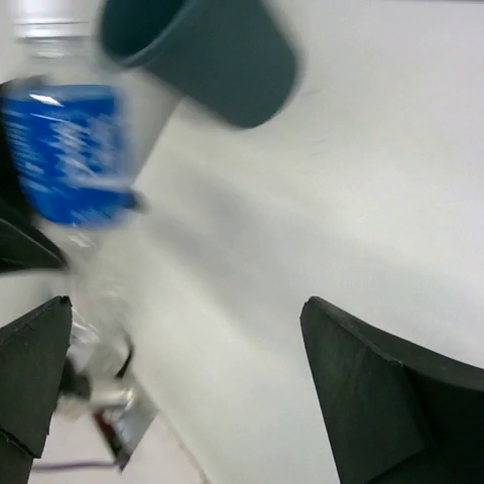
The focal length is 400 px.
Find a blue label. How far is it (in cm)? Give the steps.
Location: (69, 141)
Opposite edges: (58, 86), (84, 225)
Size in pixels = sqrt((84 - 58)**2 + (225 - 86)**2) = 141 px
Actual size ~ 7.3 cm
Depth = focal length * actual size / size in pixels = 400 * 7.3 / 141 = 20.7 cm
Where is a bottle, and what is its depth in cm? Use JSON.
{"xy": [64, 116], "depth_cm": 19.7}
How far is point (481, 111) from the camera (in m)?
0.430
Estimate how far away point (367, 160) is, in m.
0.501
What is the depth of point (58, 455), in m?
0.754
